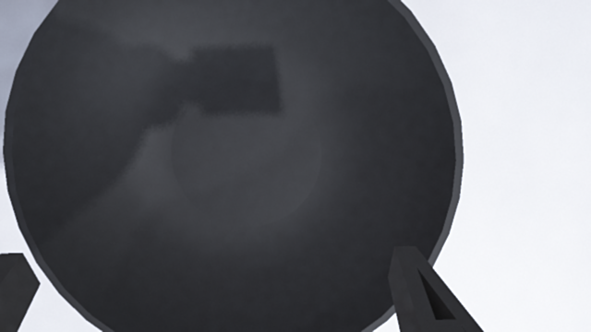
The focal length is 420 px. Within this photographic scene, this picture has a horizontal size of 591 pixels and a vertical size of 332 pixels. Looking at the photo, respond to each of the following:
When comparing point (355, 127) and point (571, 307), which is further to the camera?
point (571, 307)

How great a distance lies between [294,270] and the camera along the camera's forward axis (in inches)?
7.56

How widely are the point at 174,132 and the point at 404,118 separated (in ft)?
0.32

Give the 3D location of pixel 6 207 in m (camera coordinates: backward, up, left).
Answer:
(-0.194, -0.019, 0.132)

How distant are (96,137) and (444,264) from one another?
16.9 cm

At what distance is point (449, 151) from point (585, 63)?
0.09 meters

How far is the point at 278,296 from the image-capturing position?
18.8cm

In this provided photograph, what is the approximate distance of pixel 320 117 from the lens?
186mm

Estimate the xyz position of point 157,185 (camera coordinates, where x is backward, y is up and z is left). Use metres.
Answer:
(-0.189, -0.009, 0.062)

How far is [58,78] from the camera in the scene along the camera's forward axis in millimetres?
153

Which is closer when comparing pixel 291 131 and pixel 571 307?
pixel 291 131

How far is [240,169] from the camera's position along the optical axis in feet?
0.62

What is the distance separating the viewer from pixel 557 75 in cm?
19.0

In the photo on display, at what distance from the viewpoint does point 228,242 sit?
19.6 cm

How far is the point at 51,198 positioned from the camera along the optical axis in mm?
162

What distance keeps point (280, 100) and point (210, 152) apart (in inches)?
1.52

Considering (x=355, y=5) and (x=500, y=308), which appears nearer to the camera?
(x=355, y=5)

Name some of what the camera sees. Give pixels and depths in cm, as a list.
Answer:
- bowl (231,160): 18.9 cm
